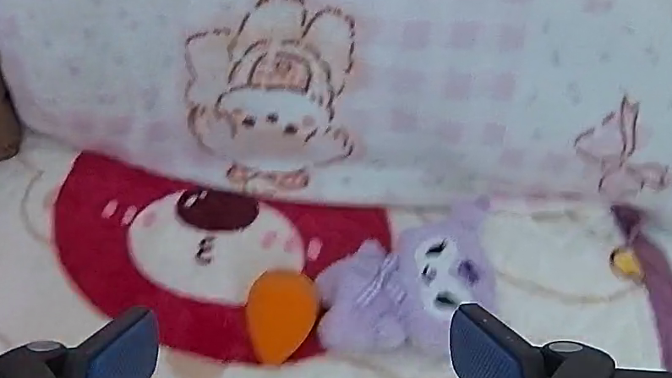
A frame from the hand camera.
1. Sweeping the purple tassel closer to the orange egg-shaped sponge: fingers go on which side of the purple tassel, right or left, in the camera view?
right
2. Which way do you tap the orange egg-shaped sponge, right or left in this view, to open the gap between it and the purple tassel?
left
